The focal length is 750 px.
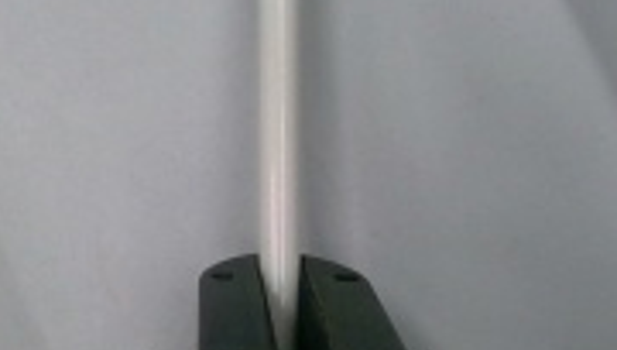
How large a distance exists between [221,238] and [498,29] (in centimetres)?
5.6

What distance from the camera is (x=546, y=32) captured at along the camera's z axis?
128 millimetres

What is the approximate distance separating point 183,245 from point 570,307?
5.8 centimetres

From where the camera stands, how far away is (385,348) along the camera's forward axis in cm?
7.6

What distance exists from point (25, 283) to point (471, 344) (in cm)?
6.7

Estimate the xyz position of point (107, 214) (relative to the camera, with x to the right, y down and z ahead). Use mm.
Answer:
(-31, 6, 111)

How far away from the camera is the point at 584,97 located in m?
0.125

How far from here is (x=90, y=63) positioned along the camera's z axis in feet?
0.388

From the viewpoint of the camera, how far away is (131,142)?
115 millimetres

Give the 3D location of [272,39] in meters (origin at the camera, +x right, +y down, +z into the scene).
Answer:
(-0.006, -0.021, 0.121)

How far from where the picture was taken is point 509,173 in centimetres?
12.0

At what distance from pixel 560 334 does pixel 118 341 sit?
0.213ft

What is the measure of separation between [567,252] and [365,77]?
0.041m

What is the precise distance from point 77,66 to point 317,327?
63 millimetres

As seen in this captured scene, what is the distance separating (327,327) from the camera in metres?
0.079

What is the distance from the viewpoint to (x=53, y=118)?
0.377 ft

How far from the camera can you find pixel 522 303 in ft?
0.374

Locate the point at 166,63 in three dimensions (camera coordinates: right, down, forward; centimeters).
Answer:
(-2.3, -1.8, 12.0)
